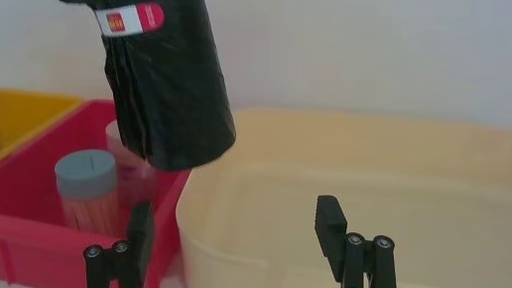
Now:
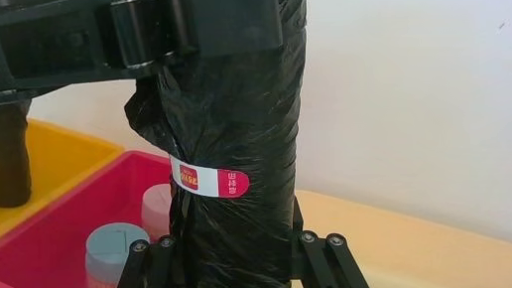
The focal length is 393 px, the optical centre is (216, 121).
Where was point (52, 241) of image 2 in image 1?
[25, 184]
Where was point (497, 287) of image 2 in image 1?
[439, 165]
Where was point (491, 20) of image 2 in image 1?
out of view
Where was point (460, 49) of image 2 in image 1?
out of view
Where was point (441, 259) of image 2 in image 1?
[389, 150]
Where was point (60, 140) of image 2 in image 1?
[19, 101]
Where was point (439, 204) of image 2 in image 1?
[383, 103]
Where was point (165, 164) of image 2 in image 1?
hidden
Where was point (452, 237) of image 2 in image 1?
[397, 128]
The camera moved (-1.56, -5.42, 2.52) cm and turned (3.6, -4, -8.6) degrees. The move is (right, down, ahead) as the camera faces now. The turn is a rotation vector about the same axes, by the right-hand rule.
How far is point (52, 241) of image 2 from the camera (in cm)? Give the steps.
Same point in image 1: (25, 184)
Lens distortion: small
With the camera's turn undone = (25, 184) rotated by (-3.6, 4, 8.6) degrees = (47, 180)
Parallax in y = 180 - 241 = -61 px
Pixels from centre = 180 - 121 = 59 px
Depth = (focal length * move down - pixels from centre * move ahead) / parallax = (393 * (-5.42) - 59 * 2.52) / (-61) = (-2130.06 - 148.68) / (-61) = -2278.74 / (-61) = 37.4 cm
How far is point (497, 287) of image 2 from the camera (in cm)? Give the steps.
Same point in image 1: (439, 165)
Lens distortion: small
With the camera's turn undone = (439, 165) rotated by (-3.6, 4, 8.6) degrees = (468, 230)
Parallax in y = 230 - 287 = -57 px
Pixels from centre = 230 - 121 = 109 px
Depth = (focal length * move down - pixels from centre * move ahead) / parallax = (393 * (-5.42) - 109 * 2.52) / (-57) = (-2130.06 - 274.68) / (-57) = -2404.74 / (-57) = 42.2 cm
